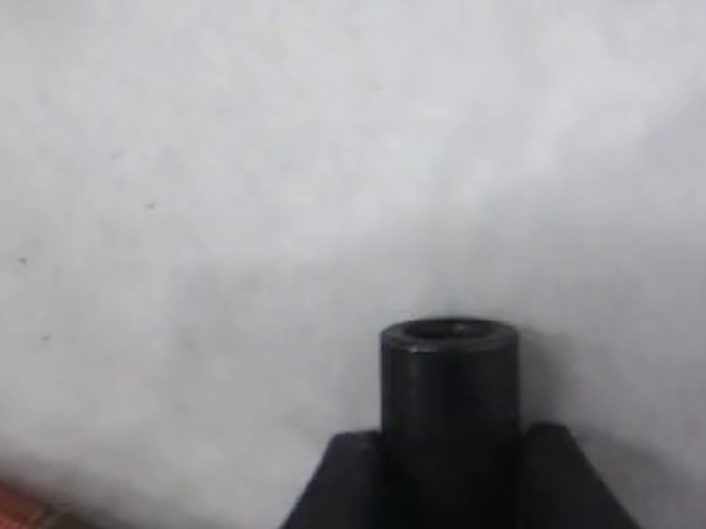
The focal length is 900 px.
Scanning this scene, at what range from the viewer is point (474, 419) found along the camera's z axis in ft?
0.345

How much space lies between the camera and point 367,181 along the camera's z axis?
4.71 inches

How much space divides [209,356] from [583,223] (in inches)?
2.12

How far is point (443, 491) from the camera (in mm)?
106

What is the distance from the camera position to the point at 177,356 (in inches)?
5.06

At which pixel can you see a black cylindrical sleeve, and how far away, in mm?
[450,411], 105 mm

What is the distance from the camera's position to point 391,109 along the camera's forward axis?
0.386 feet

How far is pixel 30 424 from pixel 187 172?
0.043 metres

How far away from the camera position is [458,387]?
0.105m

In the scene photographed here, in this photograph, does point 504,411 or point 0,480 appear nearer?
point 504,411

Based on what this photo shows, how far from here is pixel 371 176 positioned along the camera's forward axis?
0.392 ft

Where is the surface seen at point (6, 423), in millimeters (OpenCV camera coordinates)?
(-49, 22, 136)

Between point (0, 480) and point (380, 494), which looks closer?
point (380, 494)

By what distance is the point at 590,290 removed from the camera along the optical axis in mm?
115

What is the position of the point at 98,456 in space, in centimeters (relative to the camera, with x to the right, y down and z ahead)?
(-3.5, 2.7, 13.3)

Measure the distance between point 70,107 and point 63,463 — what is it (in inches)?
1.97

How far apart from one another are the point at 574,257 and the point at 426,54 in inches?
1.28
